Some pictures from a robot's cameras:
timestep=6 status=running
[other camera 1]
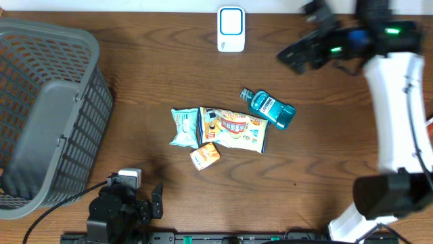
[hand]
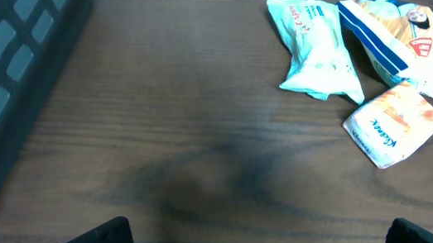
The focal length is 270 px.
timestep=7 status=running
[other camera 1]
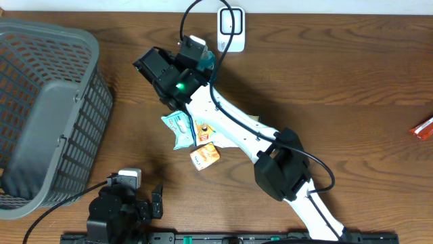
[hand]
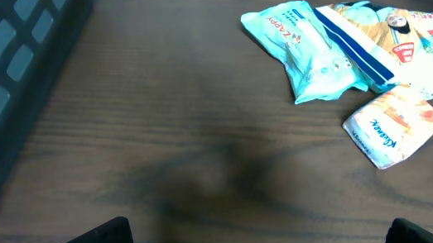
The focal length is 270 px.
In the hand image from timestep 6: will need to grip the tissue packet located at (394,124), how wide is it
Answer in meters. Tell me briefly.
The estimated width of the tissue packet located at (394,124) is 0.075 metres.
